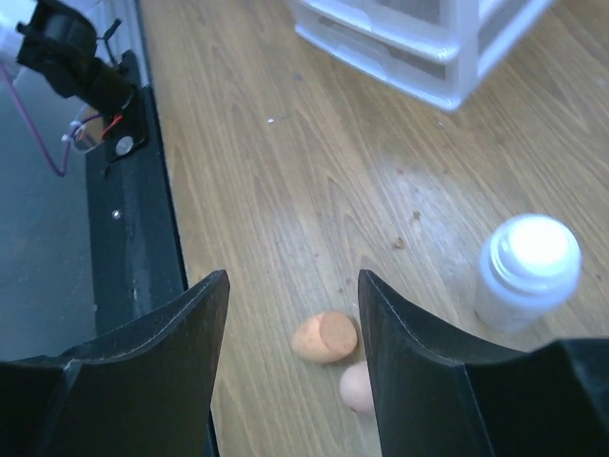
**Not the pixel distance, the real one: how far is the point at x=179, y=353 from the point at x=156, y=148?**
45.5cm

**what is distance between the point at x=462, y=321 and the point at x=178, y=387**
25.2cm

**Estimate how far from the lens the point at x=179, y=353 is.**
9.2cm

